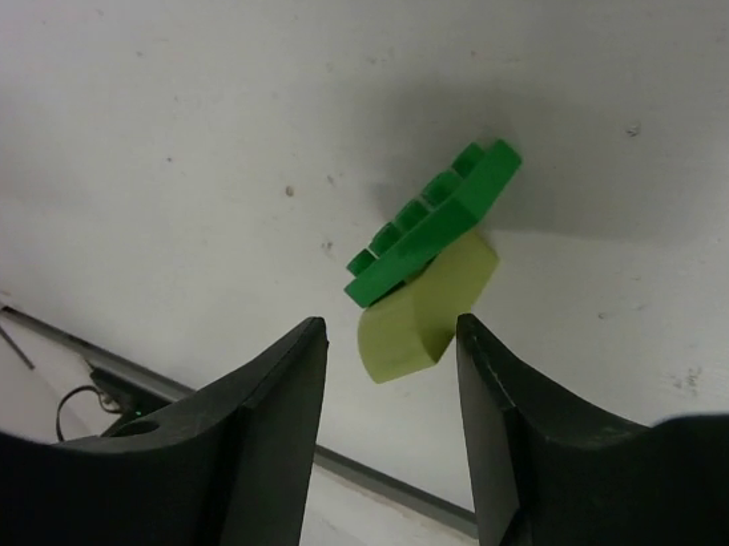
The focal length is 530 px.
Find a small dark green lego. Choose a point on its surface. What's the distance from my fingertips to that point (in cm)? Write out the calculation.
Where the fingertips would meet: at (391, 325), depth ≈ 14.9 cm
Small dark green lego: at (452, 203), depth ≈ 13.3 cm
Ahead = object depth − fingertip depth = 13.3 − 14.9 = -1.6 cm
Right of the fingertips ≈ 1.6 cm
Down from the fingertips ≈ -3.3 cm
Straight-line distance = √(ahead² + right² + down²) = √((-1.6)² + 1.6² + (-3.3)²) = 4.0 cm
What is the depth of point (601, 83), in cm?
12.4
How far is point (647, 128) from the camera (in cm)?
12.5
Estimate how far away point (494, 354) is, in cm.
11.0
